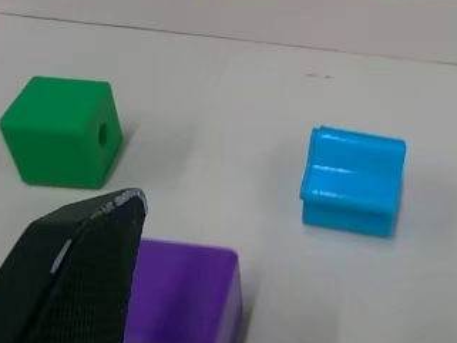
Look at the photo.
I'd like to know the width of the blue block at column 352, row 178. Something like 0.031 meters.
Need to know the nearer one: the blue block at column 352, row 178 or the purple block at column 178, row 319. The purple block, by the look of it.
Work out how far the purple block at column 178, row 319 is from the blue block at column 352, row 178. It comes to 0.074 meters.
